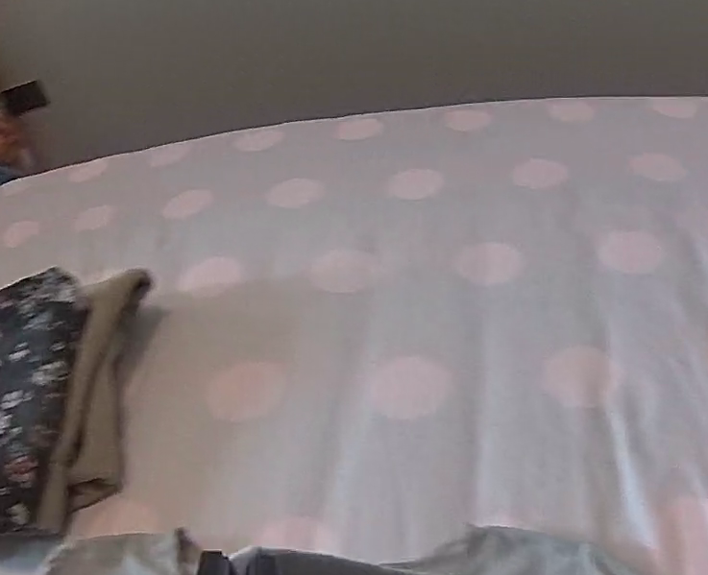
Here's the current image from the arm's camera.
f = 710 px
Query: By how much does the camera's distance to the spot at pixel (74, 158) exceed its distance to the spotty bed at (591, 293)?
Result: 134.9 cm
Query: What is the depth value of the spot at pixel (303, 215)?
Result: 84.5 cm
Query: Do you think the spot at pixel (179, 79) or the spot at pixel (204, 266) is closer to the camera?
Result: the spot at pixel (204, 266)
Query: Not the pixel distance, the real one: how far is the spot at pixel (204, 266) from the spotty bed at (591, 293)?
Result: 41.6 cm
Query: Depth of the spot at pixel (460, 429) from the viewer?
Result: 56.3 cm
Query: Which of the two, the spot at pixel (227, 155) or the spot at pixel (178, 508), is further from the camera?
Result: the spot at pixel (227, 155)
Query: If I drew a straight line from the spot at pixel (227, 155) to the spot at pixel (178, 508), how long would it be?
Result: 59.0 cm
